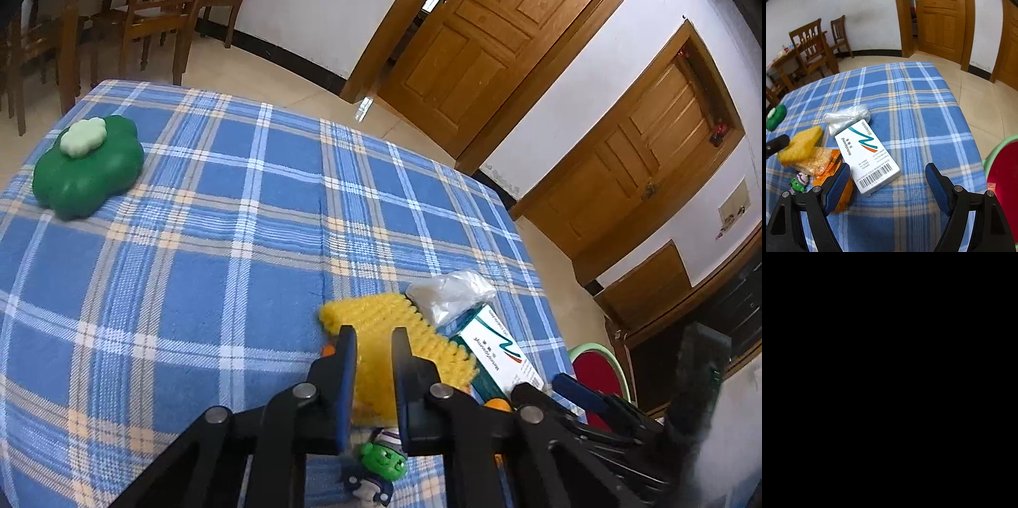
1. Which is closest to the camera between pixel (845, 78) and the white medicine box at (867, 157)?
The white medicine box at (867, 157), I think.
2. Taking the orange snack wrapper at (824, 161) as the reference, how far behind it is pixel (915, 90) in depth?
About 0.094 meters further away.
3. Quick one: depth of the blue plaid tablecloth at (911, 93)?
Roughly 0.216 meters from the viewpoint.
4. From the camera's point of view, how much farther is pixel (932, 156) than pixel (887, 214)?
Depth difference is 0.036 meters.
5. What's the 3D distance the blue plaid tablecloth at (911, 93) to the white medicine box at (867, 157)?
0.144 meters
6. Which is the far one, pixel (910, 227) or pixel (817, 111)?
Probably pixel (817, 111).
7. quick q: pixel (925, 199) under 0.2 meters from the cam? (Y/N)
Y
